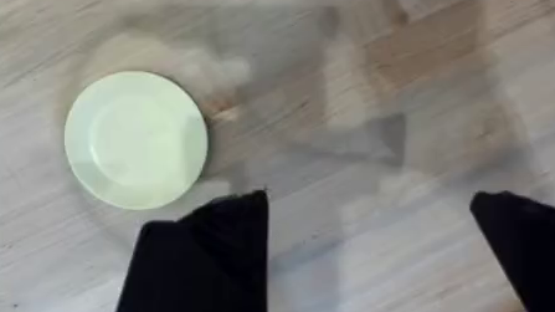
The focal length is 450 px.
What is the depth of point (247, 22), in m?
0.373
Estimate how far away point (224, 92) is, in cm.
38.2
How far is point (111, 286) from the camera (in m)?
0.405
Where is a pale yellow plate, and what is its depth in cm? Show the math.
Position in the image: (135, 126)
Opposite edges: (65, 141), (206, 141)
Span in pixels = 206 − 65 = 141 px
Physical span ≈ 11.5 cm
Depth = focal length × physical span ÷ span in pixels = 450 × 11.5 ÷ 141 = 36.7 cm
